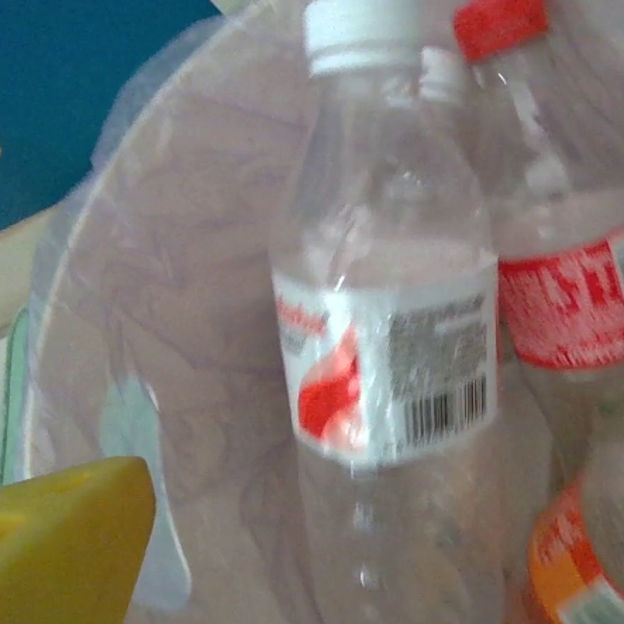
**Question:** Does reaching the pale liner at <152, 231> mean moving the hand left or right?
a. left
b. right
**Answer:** a

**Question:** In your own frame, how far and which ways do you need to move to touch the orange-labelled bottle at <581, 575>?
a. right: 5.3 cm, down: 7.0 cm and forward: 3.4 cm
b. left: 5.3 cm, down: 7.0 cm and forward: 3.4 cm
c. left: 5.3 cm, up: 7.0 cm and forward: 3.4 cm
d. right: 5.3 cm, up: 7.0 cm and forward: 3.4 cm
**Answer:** a

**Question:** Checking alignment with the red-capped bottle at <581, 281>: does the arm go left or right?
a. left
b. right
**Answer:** b

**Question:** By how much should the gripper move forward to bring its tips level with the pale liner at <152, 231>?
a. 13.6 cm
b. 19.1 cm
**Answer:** a

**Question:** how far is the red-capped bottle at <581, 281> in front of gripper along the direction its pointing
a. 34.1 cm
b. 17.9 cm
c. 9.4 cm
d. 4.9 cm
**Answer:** c

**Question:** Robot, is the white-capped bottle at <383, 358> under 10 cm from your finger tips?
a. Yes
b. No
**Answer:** a

